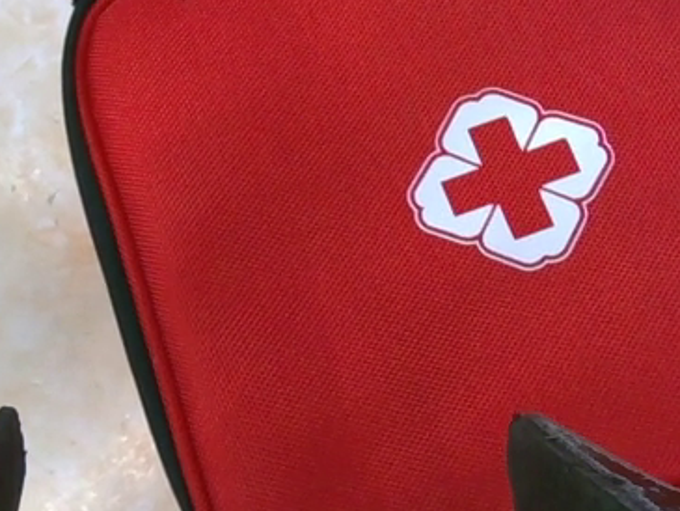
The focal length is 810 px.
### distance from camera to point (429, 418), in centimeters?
Roughly 24.0 cm

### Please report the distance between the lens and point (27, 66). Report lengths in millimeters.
Roughly 366 mm

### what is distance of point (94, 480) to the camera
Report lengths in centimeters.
Roughly 32.0 cm

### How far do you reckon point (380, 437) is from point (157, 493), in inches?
Roughly 5.0 in

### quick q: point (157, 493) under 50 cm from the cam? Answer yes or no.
Yes

